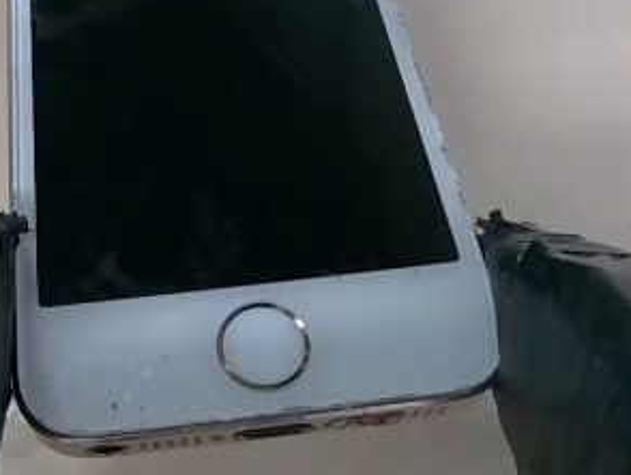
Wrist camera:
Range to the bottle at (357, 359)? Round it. Not in frame.
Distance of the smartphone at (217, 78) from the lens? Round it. 11 cm.
